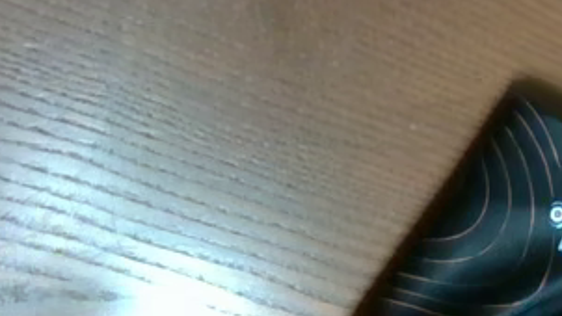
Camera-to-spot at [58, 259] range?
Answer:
9.5 inches
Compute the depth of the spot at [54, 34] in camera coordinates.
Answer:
8.6 inches
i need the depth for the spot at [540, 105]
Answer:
9.5 inches
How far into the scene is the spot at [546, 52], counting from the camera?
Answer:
9.3 inches
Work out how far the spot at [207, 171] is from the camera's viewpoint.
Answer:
9.3 inches
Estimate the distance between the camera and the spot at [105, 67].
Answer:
8.8 inches
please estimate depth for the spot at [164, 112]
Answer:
9.0 inches
